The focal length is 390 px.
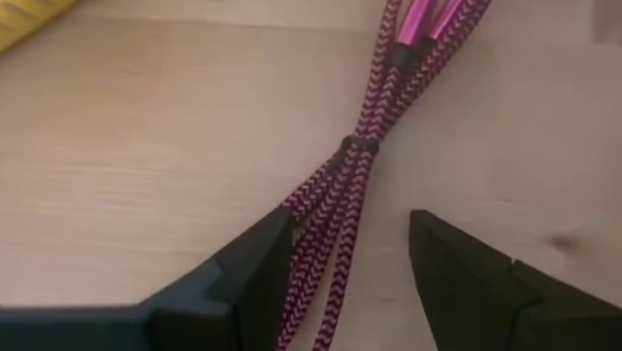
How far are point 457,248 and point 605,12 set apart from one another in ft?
0.274

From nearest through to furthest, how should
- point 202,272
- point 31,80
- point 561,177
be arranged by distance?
point 202,272, point 561,177, point 31,80

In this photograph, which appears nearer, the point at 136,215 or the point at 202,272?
the point at 202,272

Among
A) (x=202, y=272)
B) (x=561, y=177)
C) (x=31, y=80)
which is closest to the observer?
(x=202, y=272)

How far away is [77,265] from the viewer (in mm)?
120

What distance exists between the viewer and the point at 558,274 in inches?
4.03

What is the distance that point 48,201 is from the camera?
0.123 meters

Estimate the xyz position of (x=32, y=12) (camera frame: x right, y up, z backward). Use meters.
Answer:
(-0.082, 0.048, -0.115)

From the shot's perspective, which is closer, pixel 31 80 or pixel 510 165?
pixel 510 165

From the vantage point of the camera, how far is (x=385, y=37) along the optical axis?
0.105 meters

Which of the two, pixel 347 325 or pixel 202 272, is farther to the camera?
pixel 347 325

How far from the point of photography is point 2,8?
10.9 cm

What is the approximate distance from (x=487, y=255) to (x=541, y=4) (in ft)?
0.254

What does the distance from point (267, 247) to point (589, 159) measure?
89mm

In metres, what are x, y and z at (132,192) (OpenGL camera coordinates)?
(-0.054, -0.005, -0.119)

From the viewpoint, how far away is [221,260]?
0.238 feet

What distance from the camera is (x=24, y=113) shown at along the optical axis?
126mm

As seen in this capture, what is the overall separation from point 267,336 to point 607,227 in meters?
0.092

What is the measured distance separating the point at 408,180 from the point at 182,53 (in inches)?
3.09

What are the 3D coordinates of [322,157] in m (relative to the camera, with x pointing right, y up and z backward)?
(0.003, 0.005, -0.113)

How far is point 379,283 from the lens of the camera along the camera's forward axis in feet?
0.356

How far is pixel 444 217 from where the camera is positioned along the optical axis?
0.352 feet

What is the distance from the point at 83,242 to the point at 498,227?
0.121 metres
